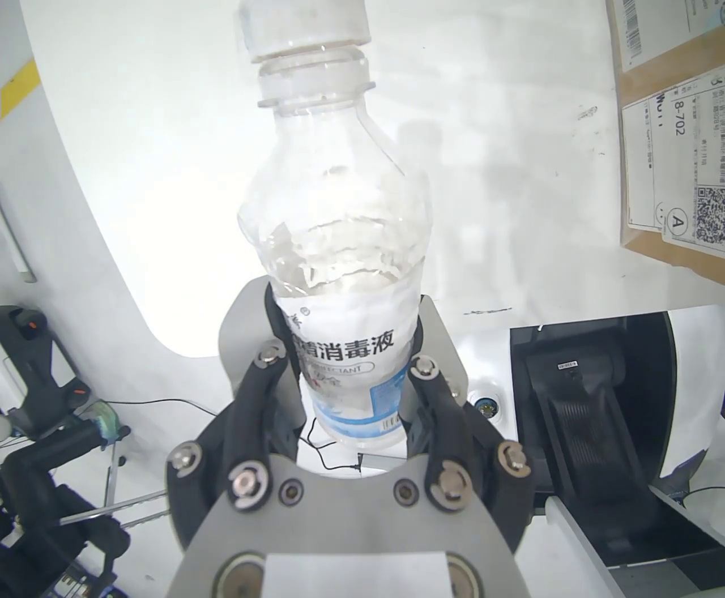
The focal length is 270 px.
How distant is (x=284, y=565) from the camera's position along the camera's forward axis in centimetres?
4.6

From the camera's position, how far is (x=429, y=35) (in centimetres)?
16.2

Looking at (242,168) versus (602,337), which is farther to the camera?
(602,337)

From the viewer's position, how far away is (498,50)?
15.8 cm

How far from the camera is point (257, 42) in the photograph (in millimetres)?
62

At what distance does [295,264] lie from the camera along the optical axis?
7.9 centimetres

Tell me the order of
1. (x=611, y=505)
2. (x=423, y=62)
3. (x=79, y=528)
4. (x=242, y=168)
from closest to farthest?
1. (x=423, y=62)
2. (x=242, y=168)
3. (x=611, y=505)
4. (x=79, y=528)

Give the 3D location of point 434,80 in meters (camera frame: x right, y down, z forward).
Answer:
(0.054, -0.146, 0.172)

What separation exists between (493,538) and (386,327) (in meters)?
0.059

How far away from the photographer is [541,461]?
0.590 m

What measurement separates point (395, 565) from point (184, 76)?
30.3cm

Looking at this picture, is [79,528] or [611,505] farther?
[79,528]

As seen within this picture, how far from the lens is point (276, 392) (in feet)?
0.287

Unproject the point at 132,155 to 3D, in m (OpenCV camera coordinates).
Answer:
(-0.199, -0.131, 0.231)

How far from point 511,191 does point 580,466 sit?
655mm

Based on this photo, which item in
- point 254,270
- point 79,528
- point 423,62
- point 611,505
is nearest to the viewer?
point 423,62

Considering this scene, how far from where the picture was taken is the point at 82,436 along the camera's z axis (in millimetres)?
1289

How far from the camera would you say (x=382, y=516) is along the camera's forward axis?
0.054m

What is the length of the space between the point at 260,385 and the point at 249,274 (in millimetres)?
194

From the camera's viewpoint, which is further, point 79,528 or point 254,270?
point 79,528

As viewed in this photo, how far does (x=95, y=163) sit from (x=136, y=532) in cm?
298.7

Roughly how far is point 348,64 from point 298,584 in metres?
0.109

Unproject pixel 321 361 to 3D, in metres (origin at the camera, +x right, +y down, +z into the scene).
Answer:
(-0.012, 0.022, 0.100)
